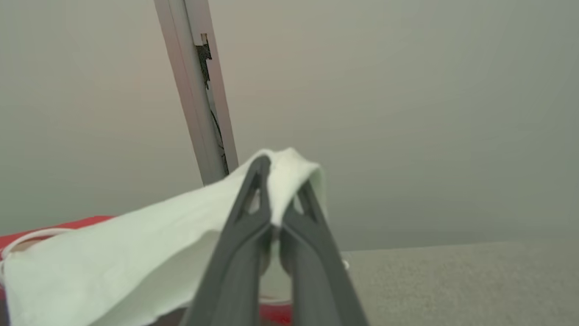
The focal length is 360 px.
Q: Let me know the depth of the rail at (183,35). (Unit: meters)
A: 0.465
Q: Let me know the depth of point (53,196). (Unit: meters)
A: 0.590
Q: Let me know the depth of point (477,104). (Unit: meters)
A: 0.486
